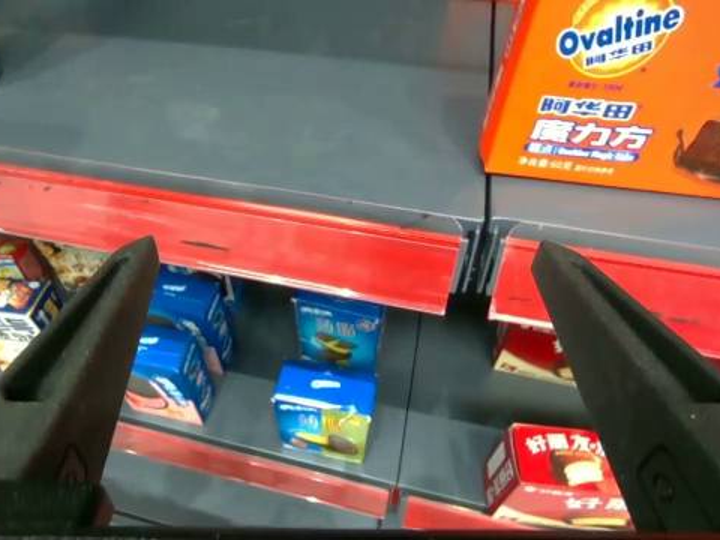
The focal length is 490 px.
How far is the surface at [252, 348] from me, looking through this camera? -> 24.8 in.
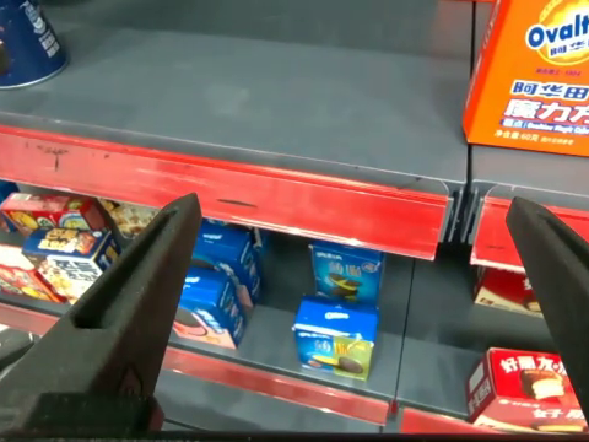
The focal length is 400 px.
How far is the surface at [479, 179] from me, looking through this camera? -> 8.8 in.
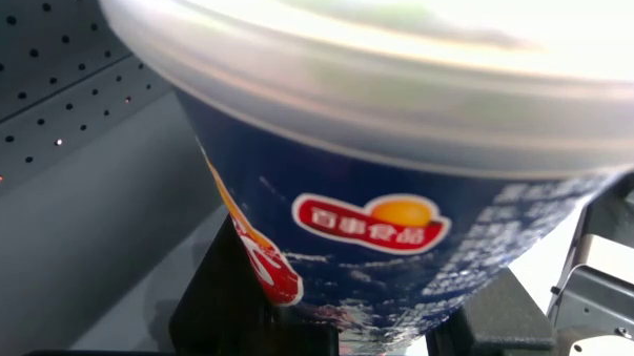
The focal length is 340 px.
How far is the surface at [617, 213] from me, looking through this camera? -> 17.9 in.
